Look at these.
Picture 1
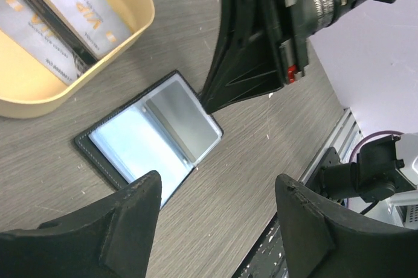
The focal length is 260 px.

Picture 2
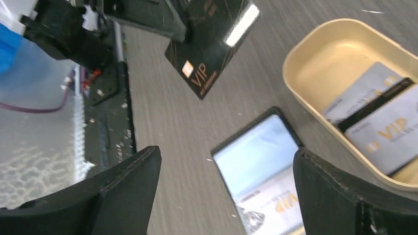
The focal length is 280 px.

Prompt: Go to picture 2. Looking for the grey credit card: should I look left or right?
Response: Right.

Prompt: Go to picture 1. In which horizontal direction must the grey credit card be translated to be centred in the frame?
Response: Right.

